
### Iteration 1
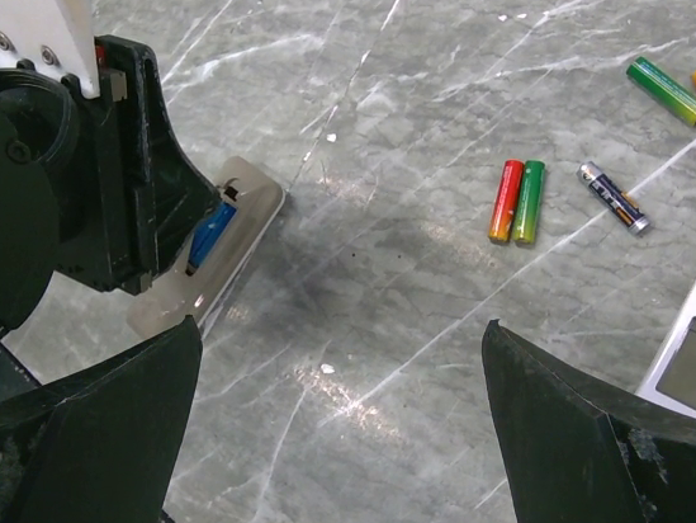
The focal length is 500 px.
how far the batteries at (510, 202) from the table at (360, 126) Around 10.7 cm, point to point.
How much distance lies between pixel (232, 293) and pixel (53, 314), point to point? I get 15.9 cm.
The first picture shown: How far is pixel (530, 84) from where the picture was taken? Pixel (530, 84) sits about 27.7 cm away.
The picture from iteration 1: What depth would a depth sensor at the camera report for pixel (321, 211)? I'd say 30.9 cm.

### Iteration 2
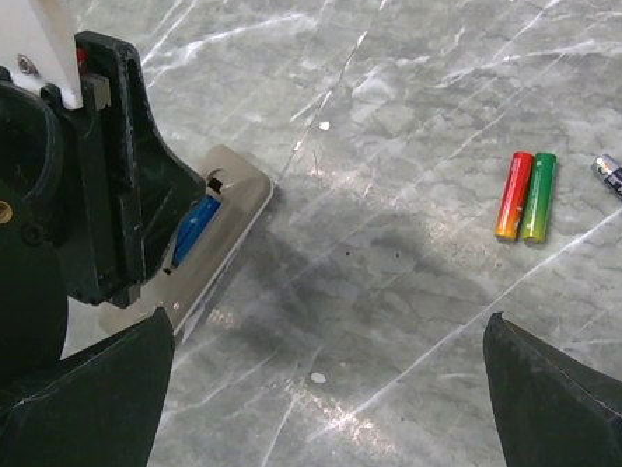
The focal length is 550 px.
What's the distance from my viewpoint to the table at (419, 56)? Its depth is about 30.9 cm.
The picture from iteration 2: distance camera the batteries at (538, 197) About 25.5 cm.
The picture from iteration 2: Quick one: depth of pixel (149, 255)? I'd say 25.1 cm.
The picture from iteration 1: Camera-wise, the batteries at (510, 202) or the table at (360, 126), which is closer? The batteries, by the look of it.
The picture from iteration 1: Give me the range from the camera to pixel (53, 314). Roughly 37.6 cm from the viewpoint.
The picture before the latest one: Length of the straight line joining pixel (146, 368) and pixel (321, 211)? It comes to 20.5 cm.
